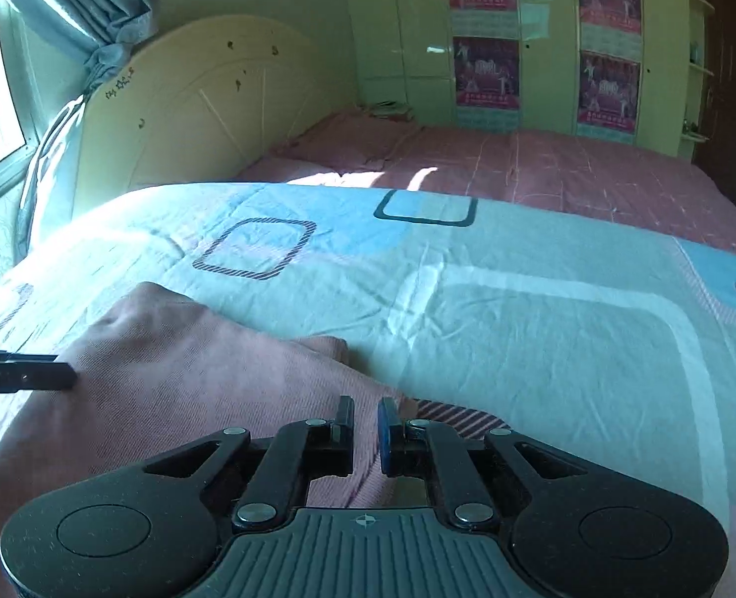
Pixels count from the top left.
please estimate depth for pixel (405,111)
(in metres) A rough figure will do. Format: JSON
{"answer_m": 2.06}
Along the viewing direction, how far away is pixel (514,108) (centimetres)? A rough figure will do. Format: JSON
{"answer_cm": 190}
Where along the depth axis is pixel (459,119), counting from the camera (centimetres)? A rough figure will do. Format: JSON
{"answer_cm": 208}
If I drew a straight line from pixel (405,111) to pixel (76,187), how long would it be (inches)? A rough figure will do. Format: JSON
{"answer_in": 74}
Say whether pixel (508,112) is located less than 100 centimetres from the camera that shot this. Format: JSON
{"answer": false}
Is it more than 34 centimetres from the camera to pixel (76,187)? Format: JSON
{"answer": true}
